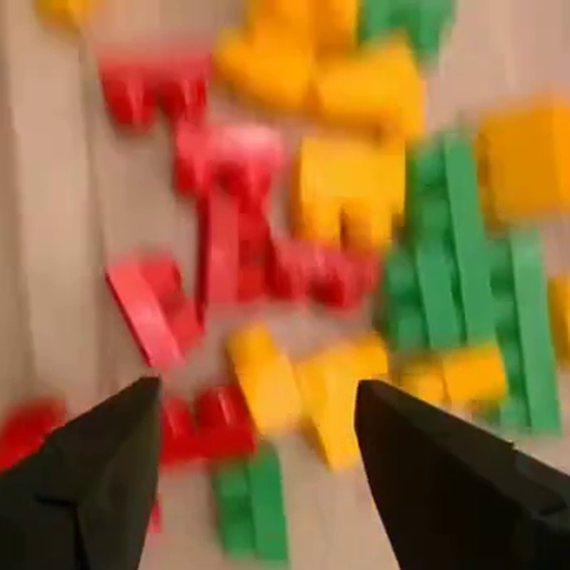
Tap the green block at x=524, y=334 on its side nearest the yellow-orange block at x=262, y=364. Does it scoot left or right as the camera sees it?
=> right
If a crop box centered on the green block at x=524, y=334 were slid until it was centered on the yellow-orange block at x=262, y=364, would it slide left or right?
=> left
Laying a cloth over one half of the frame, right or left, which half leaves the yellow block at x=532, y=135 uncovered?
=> left
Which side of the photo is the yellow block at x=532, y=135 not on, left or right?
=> left
